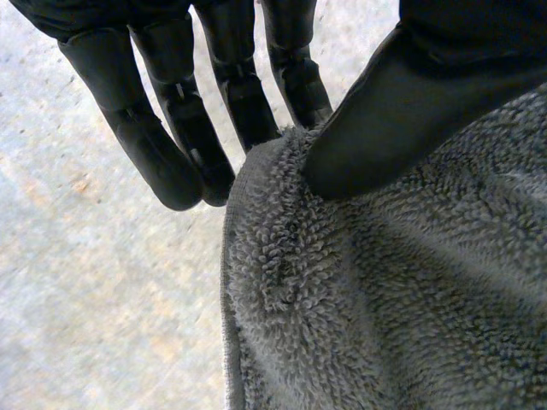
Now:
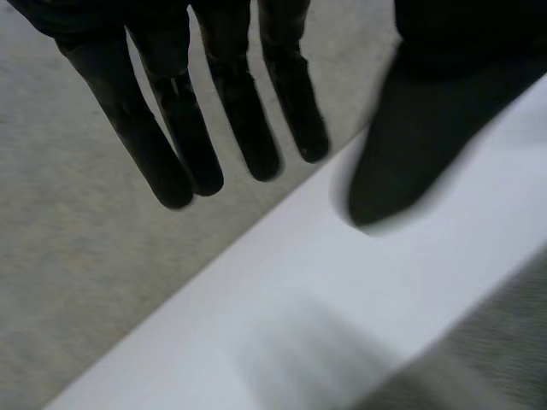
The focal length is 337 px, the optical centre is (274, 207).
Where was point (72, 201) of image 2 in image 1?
[161, 278]
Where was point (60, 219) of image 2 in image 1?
[149, 299]
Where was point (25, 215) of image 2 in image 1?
[116, 296]
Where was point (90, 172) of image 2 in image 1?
[179, 245]
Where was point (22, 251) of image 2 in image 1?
[113, 336]
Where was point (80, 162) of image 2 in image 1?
[169, 236]
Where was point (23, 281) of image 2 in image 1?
[113, 370]
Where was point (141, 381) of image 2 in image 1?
out of view
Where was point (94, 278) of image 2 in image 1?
[184, 367]
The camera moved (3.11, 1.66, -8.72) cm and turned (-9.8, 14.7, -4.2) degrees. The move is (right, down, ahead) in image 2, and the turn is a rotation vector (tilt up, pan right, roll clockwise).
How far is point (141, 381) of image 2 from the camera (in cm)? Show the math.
Match in image 1: out of view, so can't triangulate
Depth by eye ≈ 43.7 cm
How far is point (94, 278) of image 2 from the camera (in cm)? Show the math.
Match in image 1: (184, 367)
Lens distortion: small
Corrected for the turn = (184, 367) rotated by (9.8, -14.7, 4.2) degrees = (81, 304)
Disparity in y = 304 − 278 = 26 px
Pixels from centre = 304 − 207 = 97 px
Depth = (focal length × move down − pixels from centre × move ahead) / disparity = (337 × 1.66 − 97 × (-8.72)) / 26 = (559.42 − (-845.84)) / 26 = 1405.26 / 26 = 54.0 cm
